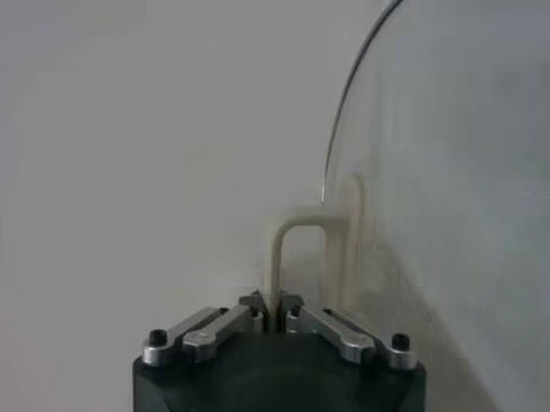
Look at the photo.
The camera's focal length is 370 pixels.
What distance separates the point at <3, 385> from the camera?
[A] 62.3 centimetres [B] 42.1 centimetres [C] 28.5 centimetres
[A] 62.3 centimetres
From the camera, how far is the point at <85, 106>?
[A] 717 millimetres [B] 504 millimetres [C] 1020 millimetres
[B] 504 millimetres
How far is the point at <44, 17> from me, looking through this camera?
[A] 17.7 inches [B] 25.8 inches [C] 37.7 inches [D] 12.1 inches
[A] 17.7 inches
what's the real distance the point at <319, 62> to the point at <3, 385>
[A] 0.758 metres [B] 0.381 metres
[A] 0.758 metres
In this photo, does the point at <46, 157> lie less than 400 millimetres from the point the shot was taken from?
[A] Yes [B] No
[B] No
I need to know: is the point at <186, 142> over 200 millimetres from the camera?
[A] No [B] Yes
[B] Yes
